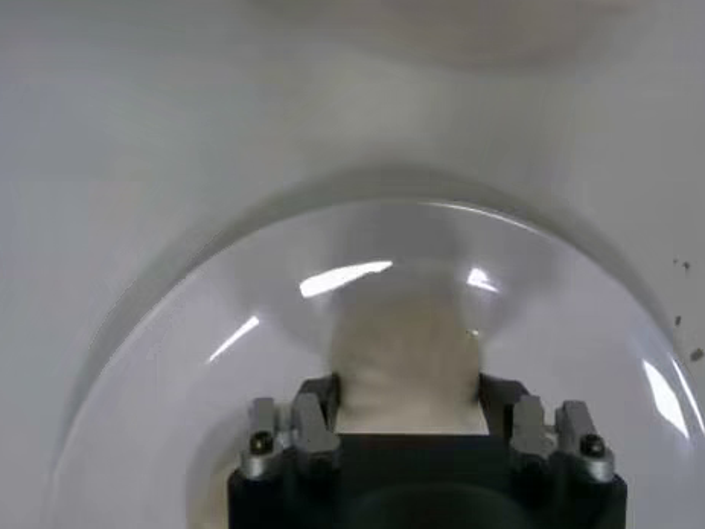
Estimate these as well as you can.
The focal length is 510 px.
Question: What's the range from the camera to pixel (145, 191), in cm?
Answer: 25.9 cm.

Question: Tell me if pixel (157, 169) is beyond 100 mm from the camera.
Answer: Yep.

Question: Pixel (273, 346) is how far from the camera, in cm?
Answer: 24.6 cm.

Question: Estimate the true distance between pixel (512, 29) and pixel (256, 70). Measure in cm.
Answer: 14.1 cm.

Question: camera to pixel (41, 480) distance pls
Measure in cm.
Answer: 24.6 cm.

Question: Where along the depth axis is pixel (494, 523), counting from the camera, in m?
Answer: 0.119 m.

